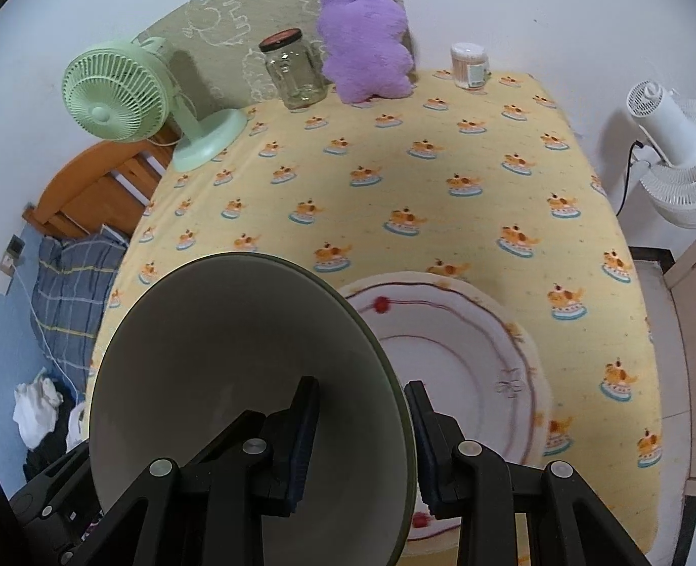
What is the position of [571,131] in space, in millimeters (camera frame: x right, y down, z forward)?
(313, -225, 322)

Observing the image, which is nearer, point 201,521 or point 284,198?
point 201,521

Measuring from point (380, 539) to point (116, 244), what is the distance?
1172 mm

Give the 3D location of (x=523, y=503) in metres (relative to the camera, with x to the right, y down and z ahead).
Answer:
(0.045, 0.056, 0.056)

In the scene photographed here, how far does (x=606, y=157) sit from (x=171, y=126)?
3.441ft

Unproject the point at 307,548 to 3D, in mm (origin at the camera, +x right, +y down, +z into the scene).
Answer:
(-16, 97, 83)

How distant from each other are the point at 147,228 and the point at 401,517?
1.799 ft

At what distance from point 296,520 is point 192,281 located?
0.102 metres

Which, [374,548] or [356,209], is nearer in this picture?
[374,548]

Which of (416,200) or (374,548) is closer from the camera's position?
(374,548)

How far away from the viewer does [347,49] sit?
369mm

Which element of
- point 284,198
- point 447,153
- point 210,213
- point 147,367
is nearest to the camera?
point 147,367

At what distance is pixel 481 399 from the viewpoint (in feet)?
0.628

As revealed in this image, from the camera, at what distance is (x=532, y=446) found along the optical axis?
15.5 centimetres

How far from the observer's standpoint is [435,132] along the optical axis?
366 millimetres

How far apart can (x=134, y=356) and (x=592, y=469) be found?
12.39 inches

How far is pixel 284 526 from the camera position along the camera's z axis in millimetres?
98

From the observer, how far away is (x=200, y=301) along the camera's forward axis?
111 millimetres

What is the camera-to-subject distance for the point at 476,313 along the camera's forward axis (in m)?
0.200

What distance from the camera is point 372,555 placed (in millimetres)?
59

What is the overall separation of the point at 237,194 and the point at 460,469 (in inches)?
16.86

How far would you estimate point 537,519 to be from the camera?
52mm

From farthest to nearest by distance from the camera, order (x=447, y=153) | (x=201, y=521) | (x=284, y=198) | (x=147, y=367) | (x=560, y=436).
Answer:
(x=284, y=198) > (x=447, y=153) > (x=560, y=436) > (x=147, y=367) > (x=201, y=521)
